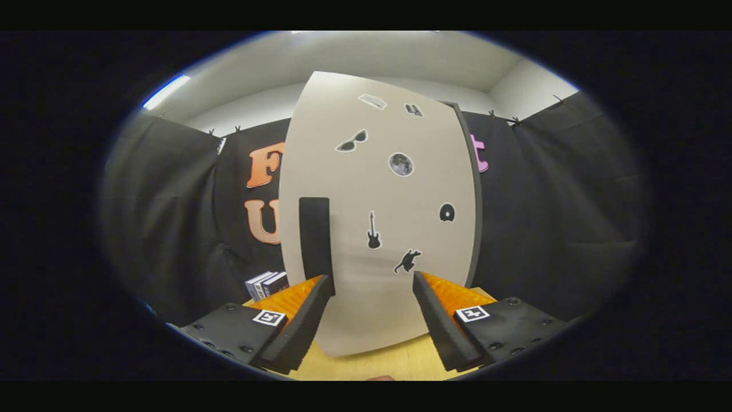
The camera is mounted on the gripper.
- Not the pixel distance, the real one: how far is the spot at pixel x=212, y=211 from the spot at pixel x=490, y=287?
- 184.8 centimeters
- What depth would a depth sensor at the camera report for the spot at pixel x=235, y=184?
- 97.6 centimeters
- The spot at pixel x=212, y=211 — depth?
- 92.4 centimeters
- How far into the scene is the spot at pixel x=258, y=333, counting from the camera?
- 5.6 centimeters
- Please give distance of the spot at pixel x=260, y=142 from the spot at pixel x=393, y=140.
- 113.8 centimeters
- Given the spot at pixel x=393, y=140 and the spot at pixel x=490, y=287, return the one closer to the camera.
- The spot at pixel x=393, y=140
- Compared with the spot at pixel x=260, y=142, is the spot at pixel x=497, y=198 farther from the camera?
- No
